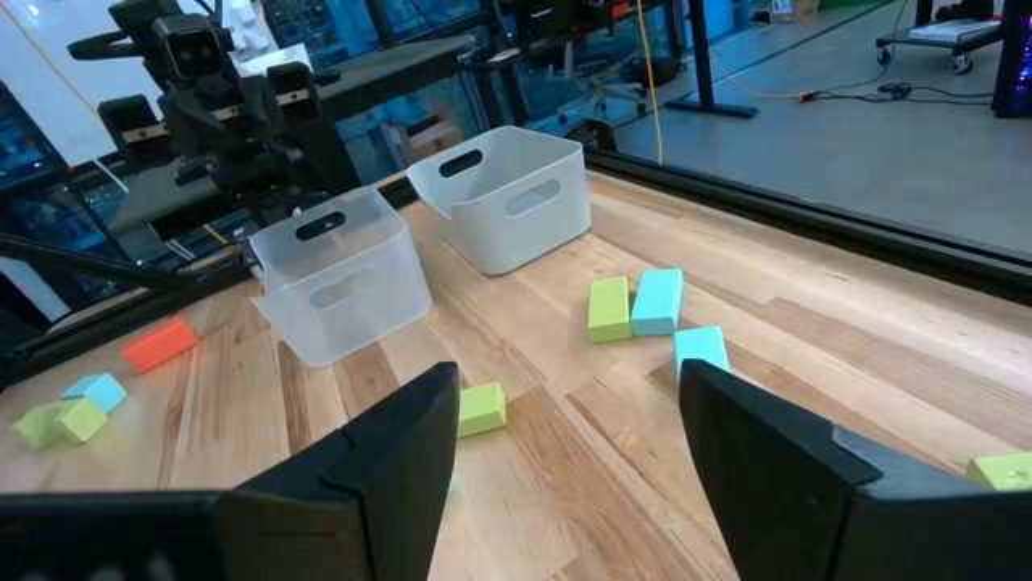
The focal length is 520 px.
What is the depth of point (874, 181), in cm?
208.1
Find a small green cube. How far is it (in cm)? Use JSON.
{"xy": [481, 404], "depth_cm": 33.5}
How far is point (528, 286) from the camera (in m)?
0.470
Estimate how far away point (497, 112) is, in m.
2.614
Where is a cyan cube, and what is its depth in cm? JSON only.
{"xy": [99, 388], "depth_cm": 48.8}
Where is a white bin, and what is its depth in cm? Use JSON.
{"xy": [345, 283], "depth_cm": 42.7}
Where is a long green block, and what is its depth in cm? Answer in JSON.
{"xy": [607, 296], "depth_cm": 39.4}
